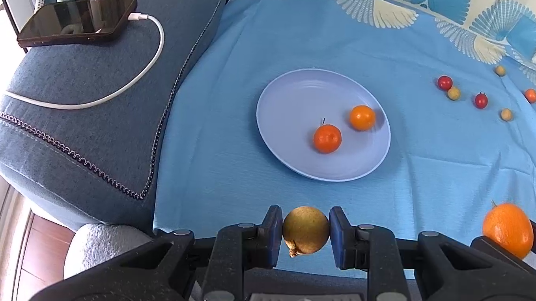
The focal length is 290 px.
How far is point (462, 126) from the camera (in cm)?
48.5
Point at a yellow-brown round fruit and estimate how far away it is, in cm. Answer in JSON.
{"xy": [306, 236], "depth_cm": 12.9}
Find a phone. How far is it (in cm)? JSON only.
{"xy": [79, 18], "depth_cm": 22.7}
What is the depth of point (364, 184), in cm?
38.3
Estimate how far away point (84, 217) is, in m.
0.212
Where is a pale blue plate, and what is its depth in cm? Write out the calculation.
Position in the image: (288, 99)
Edges: (258, 100), (388, 150)
Apparent span = sqrt((388 - 258)^2 + (150 - 100)^2) = 139 px
Actual span: about 19.3 cm
Distance = focal length * actual span / apparent span = 290 * 19.3 / 139 = 40.3 cm
